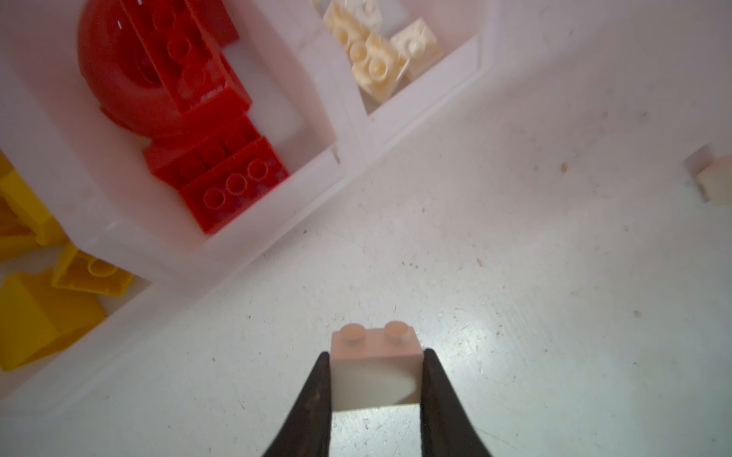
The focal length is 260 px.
Q1. In this image, is the studs-up white brick at (377, 357) narrower than 2 centimeters?
A: Yes
B: No
A1. B

Q2. I'd like to know the distance between the white lego at (415, 42) and the studs-up white brick at (377, 357).
A: 21.5 centimeters
B: 69.0 centimeters
C: 38.5 centimeters
D: 12.0 centimeters
A2. A

Q3. Work out which of the studs-up white brick at (377, 357) and the white lego at (415, 42) is closer to the camera.
A: the studs-up white brick
B: the white lego
A3. A

